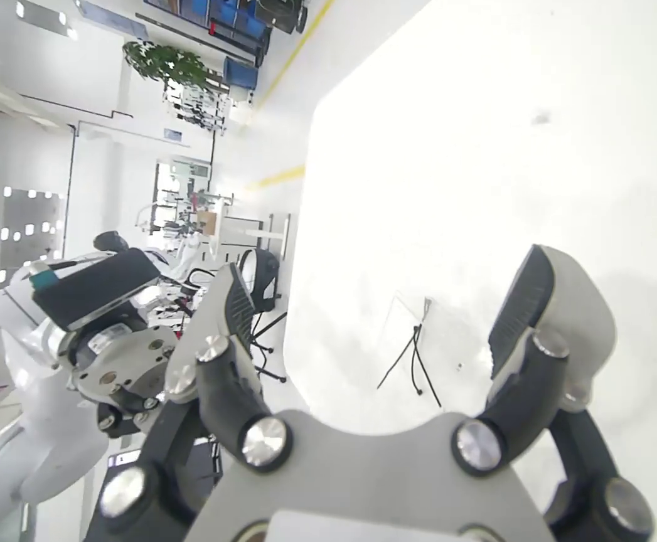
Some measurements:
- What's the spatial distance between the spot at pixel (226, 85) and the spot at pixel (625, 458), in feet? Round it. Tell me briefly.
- That's roughly 22 feet.
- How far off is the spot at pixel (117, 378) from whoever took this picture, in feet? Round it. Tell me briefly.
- Looks like 1 foot.
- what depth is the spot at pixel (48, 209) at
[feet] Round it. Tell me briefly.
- It's 18 feet away.
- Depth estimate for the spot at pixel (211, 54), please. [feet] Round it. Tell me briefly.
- 16 feet from the camera.
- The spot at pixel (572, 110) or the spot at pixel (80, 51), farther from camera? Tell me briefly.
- The spot at pixel (80, 51) is further.
